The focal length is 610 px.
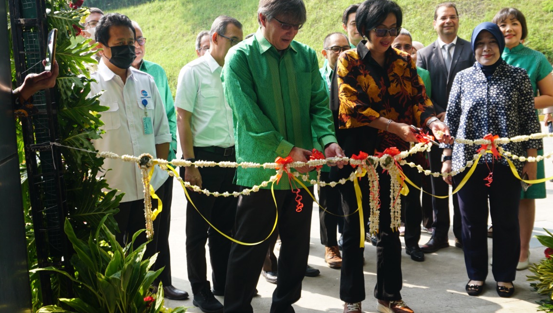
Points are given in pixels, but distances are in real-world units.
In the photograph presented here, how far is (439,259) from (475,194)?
3.61 ft

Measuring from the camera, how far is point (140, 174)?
12.8 feet

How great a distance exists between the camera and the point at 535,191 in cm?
455

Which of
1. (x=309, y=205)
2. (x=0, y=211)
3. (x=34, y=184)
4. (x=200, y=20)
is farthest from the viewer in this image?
(x=200, y=20)

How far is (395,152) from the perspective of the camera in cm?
341

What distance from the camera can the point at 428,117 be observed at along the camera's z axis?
12.2ft

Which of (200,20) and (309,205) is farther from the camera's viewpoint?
(200,20)

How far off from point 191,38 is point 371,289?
885 inches

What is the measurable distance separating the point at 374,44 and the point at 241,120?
95 cm

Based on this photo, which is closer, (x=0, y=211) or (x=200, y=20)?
(x=0, y=211)

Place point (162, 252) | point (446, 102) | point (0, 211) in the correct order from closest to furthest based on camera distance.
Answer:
point (0, 211), point (162, 252), point (446, 102)

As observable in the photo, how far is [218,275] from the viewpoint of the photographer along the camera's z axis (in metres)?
4.30

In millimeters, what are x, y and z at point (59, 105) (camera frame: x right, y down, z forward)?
(-1086, -255, 3070)

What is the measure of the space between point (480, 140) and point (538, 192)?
1.23 metres

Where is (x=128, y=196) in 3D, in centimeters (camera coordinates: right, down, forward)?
(-92, 25, 379)

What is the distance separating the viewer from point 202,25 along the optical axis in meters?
26.8

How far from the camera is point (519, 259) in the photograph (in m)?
4.60

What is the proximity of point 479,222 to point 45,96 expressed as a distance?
2882 millimetres

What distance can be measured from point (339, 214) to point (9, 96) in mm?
2811

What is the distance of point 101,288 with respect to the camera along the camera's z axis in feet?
9.55

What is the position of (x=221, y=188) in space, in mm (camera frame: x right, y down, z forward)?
(-378, 220, 4209)

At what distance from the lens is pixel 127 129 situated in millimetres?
3790

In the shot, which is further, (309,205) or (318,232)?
(318,232)
